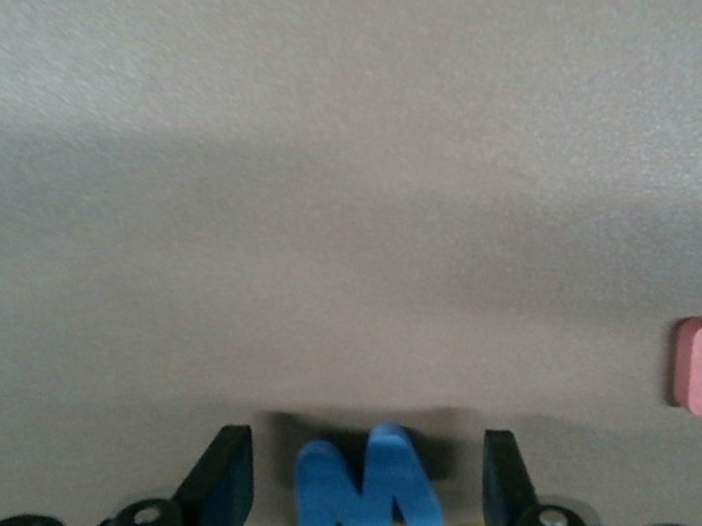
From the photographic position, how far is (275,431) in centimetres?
17.0

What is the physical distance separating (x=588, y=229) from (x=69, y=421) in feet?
0.483

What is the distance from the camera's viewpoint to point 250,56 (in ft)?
0.506

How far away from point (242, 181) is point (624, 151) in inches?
3.90

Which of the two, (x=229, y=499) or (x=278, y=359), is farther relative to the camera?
(x=278, y=359)

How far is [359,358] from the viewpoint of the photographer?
16.5 centimetres

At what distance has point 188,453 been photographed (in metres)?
0.172

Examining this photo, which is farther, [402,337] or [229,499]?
[402,337]

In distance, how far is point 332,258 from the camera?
16.1cm

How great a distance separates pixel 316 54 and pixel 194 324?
0.076 metres

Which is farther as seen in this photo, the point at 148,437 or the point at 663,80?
the point at 148,437

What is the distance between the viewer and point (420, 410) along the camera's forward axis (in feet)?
0.548

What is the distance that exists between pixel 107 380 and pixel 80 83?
0.252 feet

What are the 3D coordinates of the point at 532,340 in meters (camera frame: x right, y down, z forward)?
(0.049, 0.021, 0.162)

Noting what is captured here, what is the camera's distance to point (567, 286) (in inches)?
6.28

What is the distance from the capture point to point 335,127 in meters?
0.156

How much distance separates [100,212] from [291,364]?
63 mm

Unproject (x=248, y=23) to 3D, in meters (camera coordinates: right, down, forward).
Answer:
(-0.025, -0.059, 0.153)

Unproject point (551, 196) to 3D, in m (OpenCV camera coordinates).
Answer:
(0.052, -0.017, 0.156)

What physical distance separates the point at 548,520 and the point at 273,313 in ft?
0.278

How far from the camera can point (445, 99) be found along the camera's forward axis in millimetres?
153
